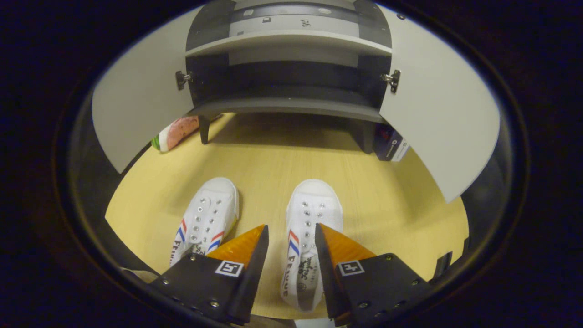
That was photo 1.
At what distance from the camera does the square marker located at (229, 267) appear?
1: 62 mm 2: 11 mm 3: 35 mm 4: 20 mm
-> 1: 62 mm
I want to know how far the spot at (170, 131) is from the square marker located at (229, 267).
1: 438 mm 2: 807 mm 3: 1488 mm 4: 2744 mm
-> 1: 438 mm
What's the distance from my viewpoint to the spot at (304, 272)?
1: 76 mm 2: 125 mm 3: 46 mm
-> 2: 125 mm
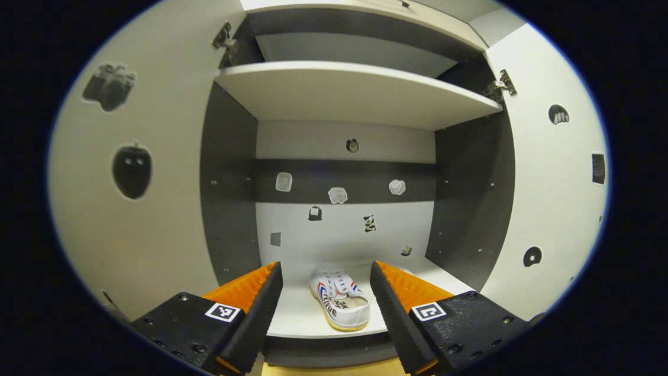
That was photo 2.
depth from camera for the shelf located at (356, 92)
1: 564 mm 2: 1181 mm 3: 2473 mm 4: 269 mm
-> 4: 269 mm
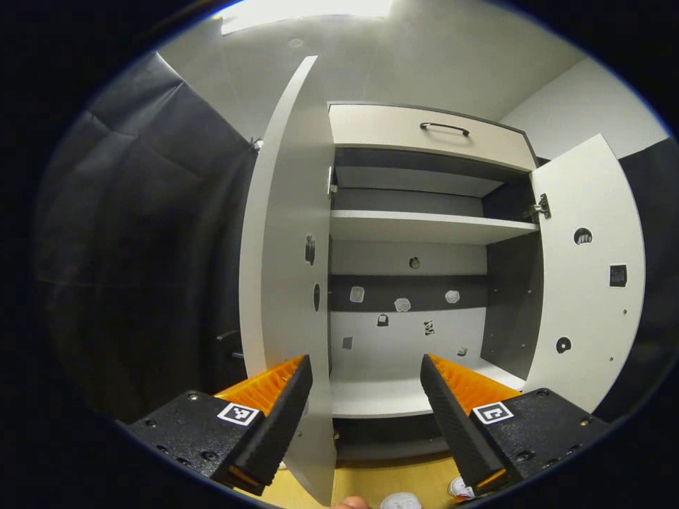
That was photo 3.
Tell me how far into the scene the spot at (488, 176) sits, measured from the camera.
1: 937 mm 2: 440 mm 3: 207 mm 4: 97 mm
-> 2: 440 mm
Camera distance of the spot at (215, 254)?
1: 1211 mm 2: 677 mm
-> 2: 677 mm
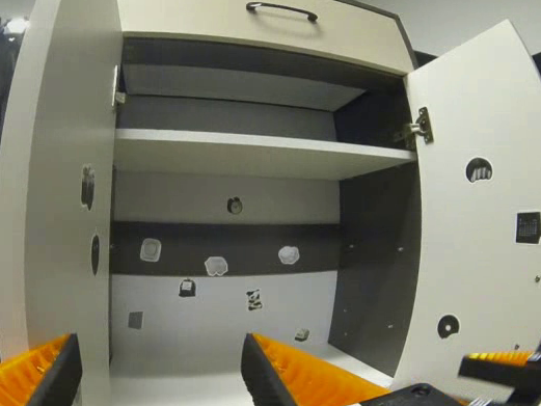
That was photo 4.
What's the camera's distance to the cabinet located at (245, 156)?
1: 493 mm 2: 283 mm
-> 1: 493 mm
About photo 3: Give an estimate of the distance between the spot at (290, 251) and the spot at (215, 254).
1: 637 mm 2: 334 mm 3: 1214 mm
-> 1: 637 mm
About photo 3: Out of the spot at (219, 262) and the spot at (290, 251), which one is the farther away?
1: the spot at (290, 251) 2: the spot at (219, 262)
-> 2: the spot at (219, 262)
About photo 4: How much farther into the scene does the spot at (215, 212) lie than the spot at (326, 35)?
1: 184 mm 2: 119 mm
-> 1: 184 mm
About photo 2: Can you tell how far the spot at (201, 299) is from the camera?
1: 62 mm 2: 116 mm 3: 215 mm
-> 1: 62 mm
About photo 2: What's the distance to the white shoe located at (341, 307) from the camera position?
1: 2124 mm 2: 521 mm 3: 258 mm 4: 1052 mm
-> 3: 258 mm
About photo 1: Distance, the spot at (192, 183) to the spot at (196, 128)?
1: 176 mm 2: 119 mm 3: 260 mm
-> 3: 260 mm
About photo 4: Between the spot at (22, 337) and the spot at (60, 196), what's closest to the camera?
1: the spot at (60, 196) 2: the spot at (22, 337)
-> 2: the spot at (22, 337)
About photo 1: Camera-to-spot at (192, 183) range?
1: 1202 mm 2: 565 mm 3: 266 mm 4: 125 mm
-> 3: 266 mm
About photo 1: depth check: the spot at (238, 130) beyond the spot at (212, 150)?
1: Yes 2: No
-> 1: Yes
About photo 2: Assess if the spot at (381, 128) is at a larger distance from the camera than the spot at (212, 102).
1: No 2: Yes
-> 2: Yes
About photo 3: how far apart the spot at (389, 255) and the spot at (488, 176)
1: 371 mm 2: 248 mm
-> 1: 371 mm
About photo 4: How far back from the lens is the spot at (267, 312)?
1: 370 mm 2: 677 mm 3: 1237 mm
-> 2: 677 mm
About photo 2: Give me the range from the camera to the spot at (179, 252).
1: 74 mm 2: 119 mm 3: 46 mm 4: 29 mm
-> 2: 119 mm
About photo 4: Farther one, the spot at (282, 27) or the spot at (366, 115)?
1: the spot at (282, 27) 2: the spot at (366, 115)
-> 2: the spot at (366, 115)
